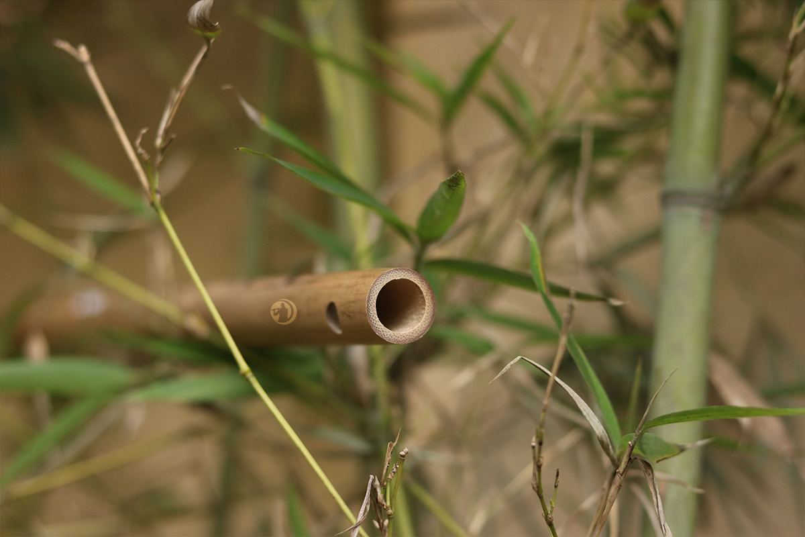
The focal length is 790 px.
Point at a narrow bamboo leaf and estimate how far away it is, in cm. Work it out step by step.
Position in the image: (572, 343)
Edges: (520, 224), (617, 438)
Apparent size = √((617 - 520)² + (438 - 224)²) = 235 px
Actual size ≈ 8.7 cm
Distance from the camera = focal length · actual size / apparent size = 790 · 8.7 / 235 = 29.2 cm
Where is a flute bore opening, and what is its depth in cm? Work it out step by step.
Position in the image: (401, 305)
Edges: (398, 331), (402, 279)
Apparent size = √((402 - 398)² + (331 - 279)²) = 52 px
Actual size ≈ 1.8 cm
Distance from the camera = focal length · actual size / apparent size = 790 · 1.8 / 52 = 27.3 cm
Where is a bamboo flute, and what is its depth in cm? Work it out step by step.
Position in the image: (270, 310)
Edges: (23, 319), (431, 307)
Apparent size = √((431 - 23)² + (319 - 307)²) = 408 px
Actual size ≈ 15.8 cm
Distance from the camera = focal length · actual size / apparent size = 790 · 15.8 / 408 = 30.6 cm
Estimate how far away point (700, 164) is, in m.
0.361
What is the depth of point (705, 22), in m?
0.372
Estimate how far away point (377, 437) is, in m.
0.421
